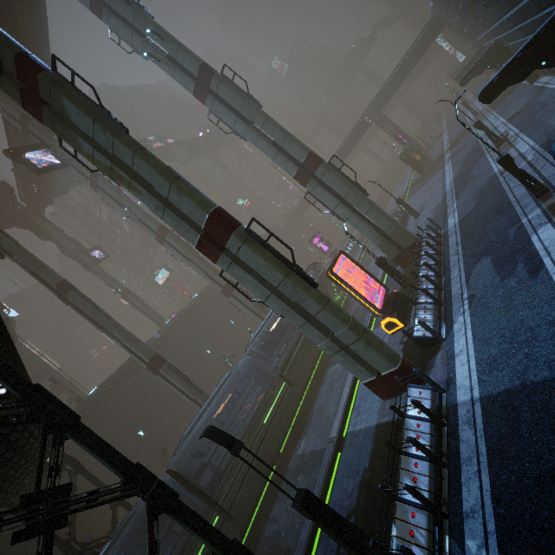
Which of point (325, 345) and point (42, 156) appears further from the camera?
point (42, 156)

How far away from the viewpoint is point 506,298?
32.5ft

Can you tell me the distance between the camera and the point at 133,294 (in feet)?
131

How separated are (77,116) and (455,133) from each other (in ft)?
141

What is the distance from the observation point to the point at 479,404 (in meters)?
8.05

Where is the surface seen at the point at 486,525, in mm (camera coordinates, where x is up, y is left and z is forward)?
(-5360, -4534, 6008)

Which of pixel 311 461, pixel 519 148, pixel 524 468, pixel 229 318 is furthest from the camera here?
pixel 229 318

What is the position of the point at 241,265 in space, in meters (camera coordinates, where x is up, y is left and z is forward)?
(0.47, 1.44, 11.09)

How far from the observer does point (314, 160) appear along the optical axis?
59.4 feet

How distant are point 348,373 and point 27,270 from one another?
25.7m

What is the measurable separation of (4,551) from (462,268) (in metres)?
37.1

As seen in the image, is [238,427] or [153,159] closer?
[153,159]

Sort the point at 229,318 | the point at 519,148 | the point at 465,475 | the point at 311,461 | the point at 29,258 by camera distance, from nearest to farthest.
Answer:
the point at 465,475, the point at 311,461, the point at 519,148, the point at 29,258, the point at 229,318

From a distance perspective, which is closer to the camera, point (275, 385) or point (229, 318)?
point (275, 385)

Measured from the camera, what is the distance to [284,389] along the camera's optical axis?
776 inches

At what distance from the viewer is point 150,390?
3144cm

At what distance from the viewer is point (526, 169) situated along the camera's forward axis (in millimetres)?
14875

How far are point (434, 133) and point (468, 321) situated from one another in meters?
57.3

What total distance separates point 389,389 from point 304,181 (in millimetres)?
13962

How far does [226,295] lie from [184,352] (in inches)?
459

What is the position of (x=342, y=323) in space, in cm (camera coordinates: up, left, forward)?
(-173, -245, 1038)

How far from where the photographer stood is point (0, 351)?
8.66m

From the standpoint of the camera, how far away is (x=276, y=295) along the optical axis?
11078mm
